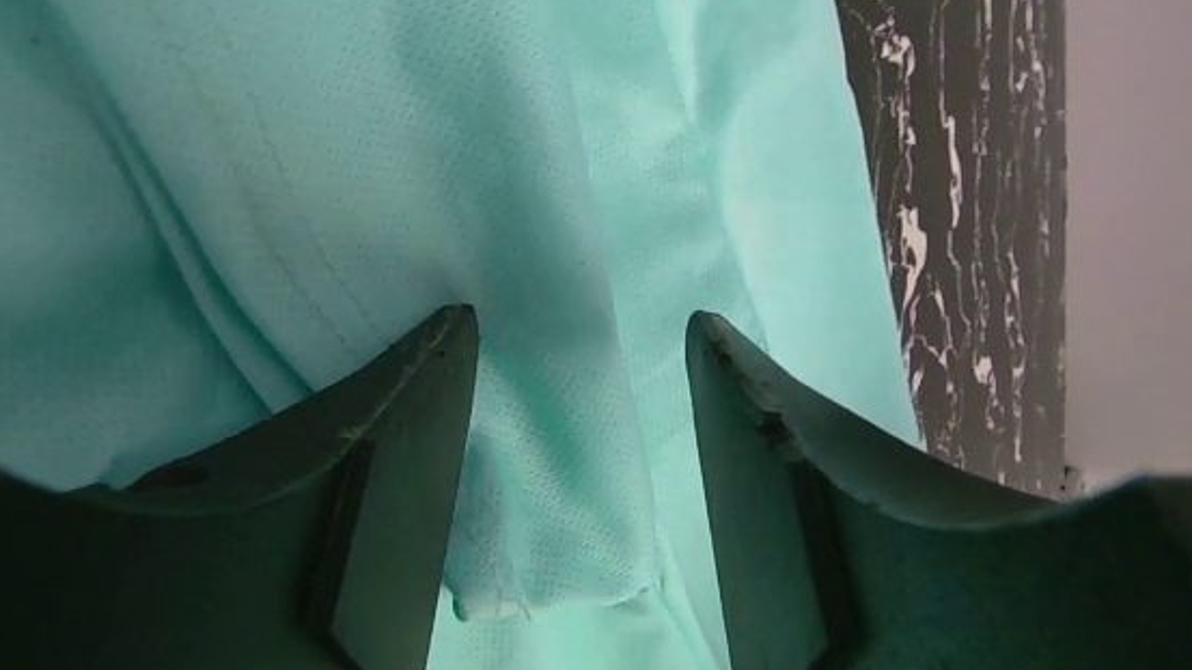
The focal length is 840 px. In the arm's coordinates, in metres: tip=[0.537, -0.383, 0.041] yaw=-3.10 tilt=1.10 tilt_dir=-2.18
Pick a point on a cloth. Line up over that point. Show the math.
Cloth: at (320, 20)
Spot straight below the gripper: (574, 330)
Offset right in the picture: about -0.043 m
Offset up in the picture: about 0.050 m
Picture right, in the arm's axes = (cos(yaw), sin(yaw)) = (cos(-3.10), sin(-3.10)) = (-0.999, -0.042)
Picture up, in the arm's axes = (-sin(yaw), cos(yaw)) = (0.042, -0.999)
Move = offset right * picture right + offset up * picture up = -0.043 * (-0.999, -0.042) + 0.050 * (0.042, -0.999) = (0.045, -0.048) m
Goal = tip + move = (0.537, -0.383) + (0.045, -0.048) = (0.582, -0.431) m
Distance to move = sqrt(0.045^2 + (-0.048)^2) = 0.066 m
Lined up before moving (within 0.02 m)? 0.066 >= 0.02, so no
